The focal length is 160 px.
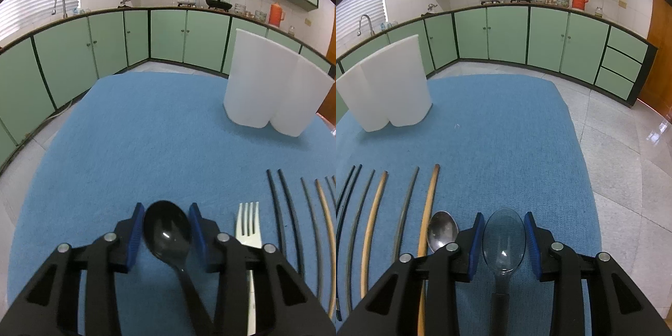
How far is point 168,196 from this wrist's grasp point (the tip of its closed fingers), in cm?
1.3

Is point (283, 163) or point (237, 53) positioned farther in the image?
point (283, 163)

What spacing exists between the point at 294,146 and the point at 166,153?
195 mm

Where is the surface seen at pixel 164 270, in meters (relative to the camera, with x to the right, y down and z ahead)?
(-0.003, 0.075, 0.100)

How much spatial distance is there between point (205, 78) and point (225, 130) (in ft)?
0.529

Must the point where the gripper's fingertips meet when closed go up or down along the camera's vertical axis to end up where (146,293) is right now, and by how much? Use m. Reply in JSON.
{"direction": "down", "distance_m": 0.055}

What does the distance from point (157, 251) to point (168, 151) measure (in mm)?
102

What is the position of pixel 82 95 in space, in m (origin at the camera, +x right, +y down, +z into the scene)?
(-0.771, -0.660, 1.183)

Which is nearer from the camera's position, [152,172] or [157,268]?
[157,268]

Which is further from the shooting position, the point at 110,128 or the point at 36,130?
the point at 36,130

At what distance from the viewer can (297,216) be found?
12.2 centimetres

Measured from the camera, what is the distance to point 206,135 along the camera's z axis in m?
0.180

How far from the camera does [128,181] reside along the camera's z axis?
0.143 meters

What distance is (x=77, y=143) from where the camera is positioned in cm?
16.8

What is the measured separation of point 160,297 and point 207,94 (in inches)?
10.78

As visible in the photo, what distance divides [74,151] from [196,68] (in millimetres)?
1881

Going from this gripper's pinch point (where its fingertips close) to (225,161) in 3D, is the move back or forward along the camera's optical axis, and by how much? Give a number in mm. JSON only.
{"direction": "forward", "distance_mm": 29}

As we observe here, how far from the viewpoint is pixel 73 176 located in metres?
0.143

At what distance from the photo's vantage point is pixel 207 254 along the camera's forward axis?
0.063 metres

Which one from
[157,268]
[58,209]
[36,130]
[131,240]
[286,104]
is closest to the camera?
[131,240]

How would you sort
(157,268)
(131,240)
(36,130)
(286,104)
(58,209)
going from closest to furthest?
(131,240) → (157,268) → (58,209) → (286,104) → (36,130)

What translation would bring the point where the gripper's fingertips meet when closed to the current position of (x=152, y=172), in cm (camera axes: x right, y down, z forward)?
(-1.3, -3.2, 1.9)

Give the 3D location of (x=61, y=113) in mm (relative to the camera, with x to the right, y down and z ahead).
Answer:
(-887, -455, 1053)

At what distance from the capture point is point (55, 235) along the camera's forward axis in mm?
107

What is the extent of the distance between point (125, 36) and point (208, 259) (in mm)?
1847

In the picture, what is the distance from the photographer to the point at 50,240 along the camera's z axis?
0.103 metres

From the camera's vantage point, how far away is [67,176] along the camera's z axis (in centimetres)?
14.2
